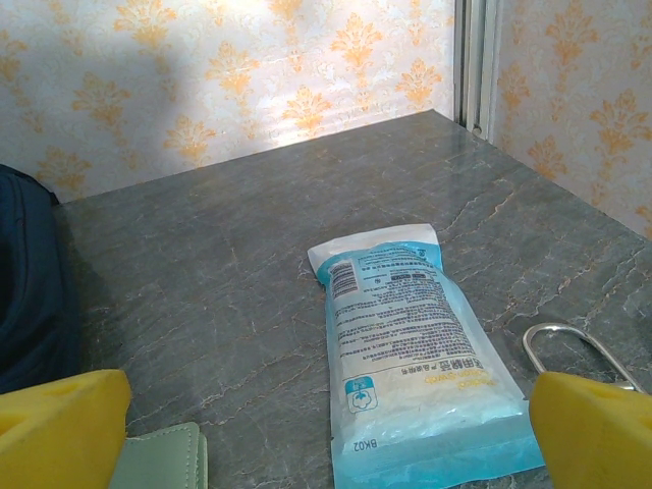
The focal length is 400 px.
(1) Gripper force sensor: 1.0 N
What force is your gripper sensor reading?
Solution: 1.0 N
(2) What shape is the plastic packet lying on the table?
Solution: It is roughly rectangular.
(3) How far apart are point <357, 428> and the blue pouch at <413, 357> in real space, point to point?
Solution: 4.6 cm.
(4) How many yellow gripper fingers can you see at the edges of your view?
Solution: There are two yellow gripper fingers in view.
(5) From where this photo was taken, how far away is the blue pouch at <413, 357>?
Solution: 20.4 cm.
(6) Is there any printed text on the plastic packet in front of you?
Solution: Yes, the packet has printed text on it.
